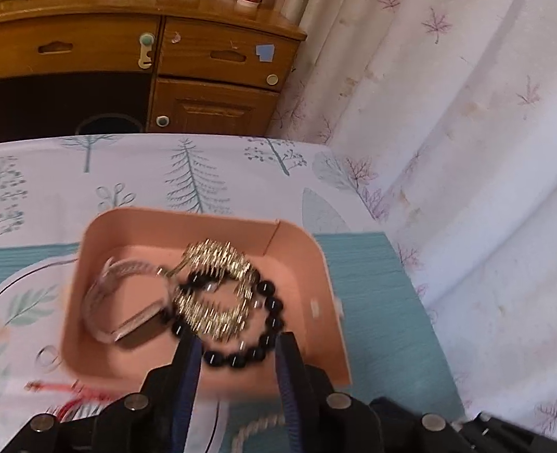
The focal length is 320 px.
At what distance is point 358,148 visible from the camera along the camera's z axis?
0.605m

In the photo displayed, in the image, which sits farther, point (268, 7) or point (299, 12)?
point (268, 7)

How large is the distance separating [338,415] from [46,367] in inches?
7.71

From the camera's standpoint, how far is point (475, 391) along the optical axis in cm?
35.2

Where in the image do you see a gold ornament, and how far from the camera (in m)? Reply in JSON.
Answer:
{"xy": [216, 259], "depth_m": 0.239}

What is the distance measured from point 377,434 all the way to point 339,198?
344 millimetres

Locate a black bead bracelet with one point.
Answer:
(274, 306)

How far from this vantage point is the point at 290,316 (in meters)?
0.253

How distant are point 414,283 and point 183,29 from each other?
711 millimetres

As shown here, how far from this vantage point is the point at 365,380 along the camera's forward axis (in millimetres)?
241

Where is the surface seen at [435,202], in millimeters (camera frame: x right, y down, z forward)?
(239, -41, 445)

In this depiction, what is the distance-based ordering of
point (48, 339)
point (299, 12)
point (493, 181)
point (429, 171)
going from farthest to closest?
point (299, 12) → point (429, 171) → point (493, 181) → point (48, 339)

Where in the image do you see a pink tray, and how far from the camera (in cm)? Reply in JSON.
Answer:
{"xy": [314, 265], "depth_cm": 25.0}

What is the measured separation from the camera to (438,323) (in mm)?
416

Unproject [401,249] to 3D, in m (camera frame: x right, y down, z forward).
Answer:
(0.211, 0.036, 0.520)

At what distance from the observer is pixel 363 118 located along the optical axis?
56.9 centimetres

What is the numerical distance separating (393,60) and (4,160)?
0.594 meters

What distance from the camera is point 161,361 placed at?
0.192m

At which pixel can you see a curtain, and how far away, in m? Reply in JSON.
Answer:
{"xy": [481, 134], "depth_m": 0.365}

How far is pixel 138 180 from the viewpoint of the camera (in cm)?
29.3

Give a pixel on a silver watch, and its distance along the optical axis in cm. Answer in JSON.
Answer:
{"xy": [112, 301], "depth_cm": 20.5}

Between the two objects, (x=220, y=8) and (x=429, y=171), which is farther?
(x=220, y=8)

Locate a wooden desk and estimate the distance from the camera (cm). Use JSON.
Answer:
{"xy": [91, 56], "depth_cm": 58.1}
